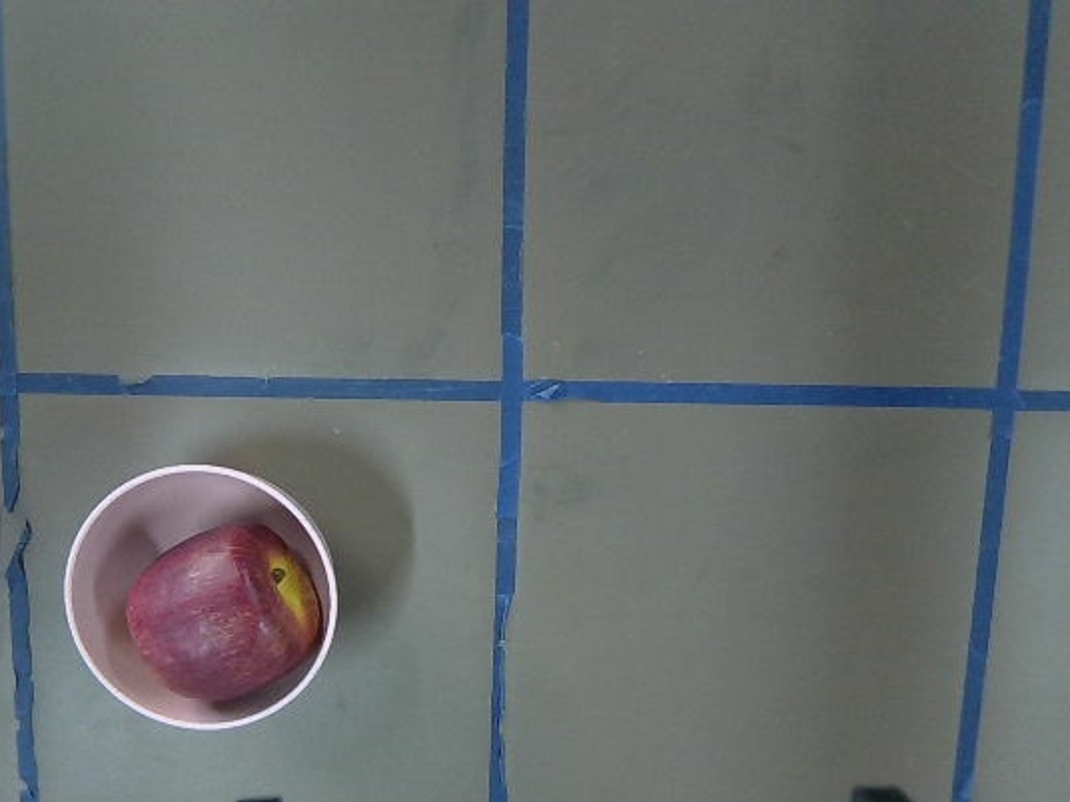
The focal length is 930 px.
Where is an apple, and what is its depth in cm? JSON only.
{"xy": [224, 609], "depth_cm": 38.8}
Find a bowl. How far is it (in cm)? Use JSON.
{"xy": [172, 503], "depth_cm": 44.3}
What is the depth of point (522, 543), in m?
0.457
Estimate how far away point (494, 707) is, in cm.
47.1
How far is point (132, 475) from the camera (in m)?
0.455
